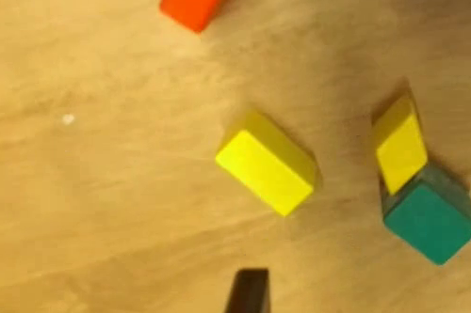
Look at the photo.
Exchanging the yellow brick at (267, 163) with the green block at (433, 220), does the green block at (433, 220) travel toward the image's right or left side?
left

Plotting raw top-origin pixel (x, y) centers on a standard y-up chart, which point sits nearer the chart's bottom, the yellow diamond or the green block at (433, 220)?
the yellow diamond

From the camera's view, which side of the yellow diamond faces away from the yellow brick at (267, 163), right or left, so a sideways reach there won't hit the yellow brick at (267, 163)?
right

Which of the yellow diamond or the green block at (433, 220) leaves more empty space between itself and the bottom of the image?
the yellow diamond

